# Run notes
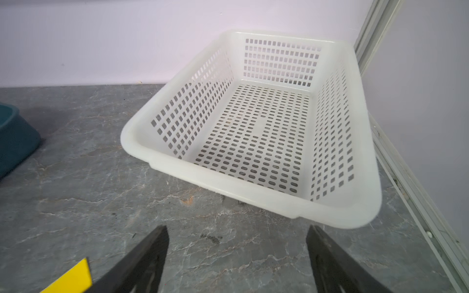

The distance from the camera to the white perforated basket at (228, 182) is 14.6 centimetres.
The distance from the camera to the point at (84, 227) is 22.7 centimetres.
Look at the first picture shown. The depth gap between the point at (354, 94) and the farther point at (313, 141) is 6.7 centimetres.
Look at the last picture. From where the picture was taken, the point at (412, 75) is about 28.6 centimetres away.
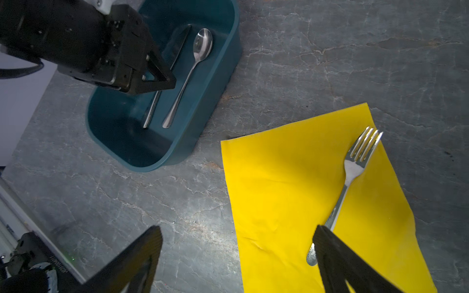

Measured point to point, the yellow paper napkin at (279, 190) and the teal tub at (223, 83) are 15.9 centimetres apart.
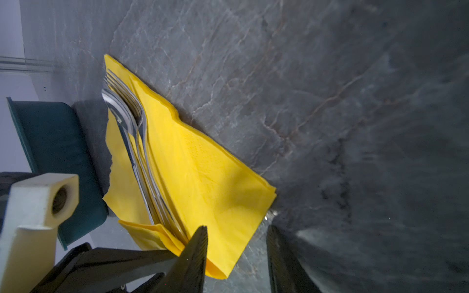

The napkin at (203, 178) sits 11.4 centimetres from the camera.
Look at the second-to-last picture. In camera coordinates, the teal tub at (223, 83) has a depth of 24.0 centimetres.
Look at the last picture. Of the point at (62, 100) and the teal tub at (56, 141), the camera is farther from the point at (62, 100).
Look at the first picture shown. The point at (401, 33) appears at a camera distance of 30.4 centimetres.
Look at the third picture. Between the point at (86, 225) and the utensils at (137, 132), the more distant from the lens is the point at (86, 225).
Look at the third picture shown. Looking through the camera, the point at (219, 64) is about 9.1 centimetres away.
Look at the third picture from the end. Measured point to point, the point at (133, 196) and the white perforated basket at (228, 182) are 19.0 centimetres apart.
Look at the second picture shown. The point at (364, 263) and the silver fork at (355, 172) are 16.0 centimetres apart.
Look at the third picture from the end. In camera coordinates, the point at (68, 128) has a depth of 35.5 centimetres.
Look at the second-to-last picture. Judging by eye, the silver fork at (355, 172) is 19.6 centimetres from the camera.
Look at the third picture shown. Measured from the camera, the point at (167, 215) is 15.4 centimetres away.
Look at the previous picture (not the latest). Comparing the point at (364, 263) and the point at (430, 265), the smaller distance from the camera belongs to the point at (364, 263).
